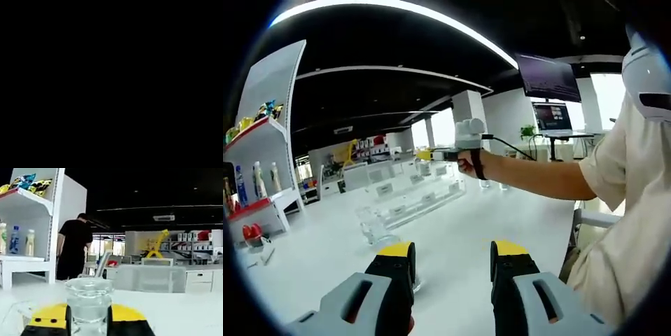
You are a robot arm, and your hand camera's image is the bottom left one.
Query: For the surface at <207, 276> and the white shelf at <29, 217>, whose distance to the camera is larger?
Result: The surface at <207, 276> sits farther back.
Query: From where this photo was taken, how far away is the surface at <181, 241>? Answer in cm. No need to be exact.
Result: Somewhere near 681 cm.
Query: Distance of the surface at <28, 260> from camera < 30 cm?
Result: no
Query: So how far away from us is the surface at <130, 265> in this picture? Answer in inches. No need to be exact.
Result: 39 in or so.
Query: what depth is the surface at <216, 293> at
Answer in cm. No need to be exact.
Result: Roughly 74 cm from the viewpoint.
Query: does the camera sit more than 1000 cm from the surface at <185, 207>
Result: no
